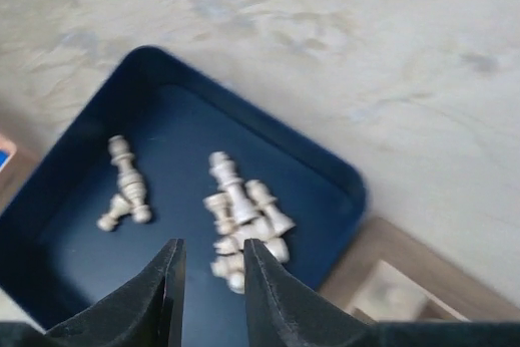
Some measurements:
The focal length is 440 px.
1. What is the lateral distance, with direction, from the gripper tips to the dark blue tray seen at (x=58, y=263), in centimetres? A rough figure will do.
Left 12 cm
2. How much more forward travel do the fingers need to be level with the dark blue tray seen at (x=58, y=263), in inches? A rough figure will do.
3 in
